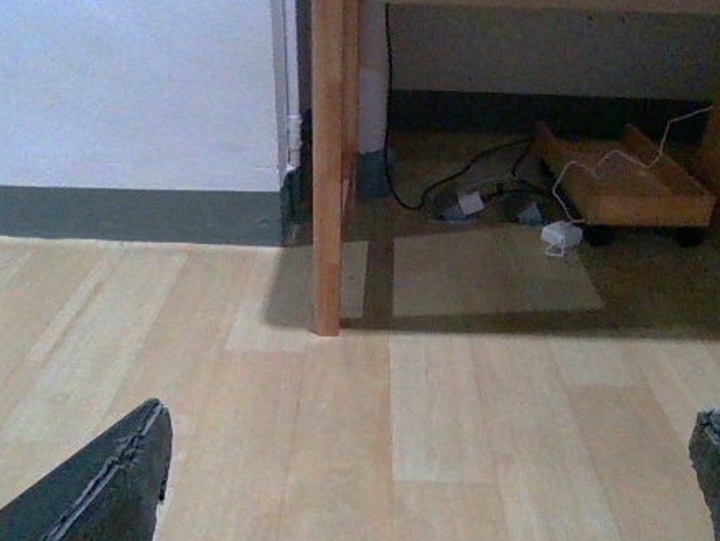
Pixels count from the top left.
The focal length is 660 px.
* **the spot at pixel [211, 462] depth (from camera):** 78cm
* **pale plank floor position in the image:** [472, 530]
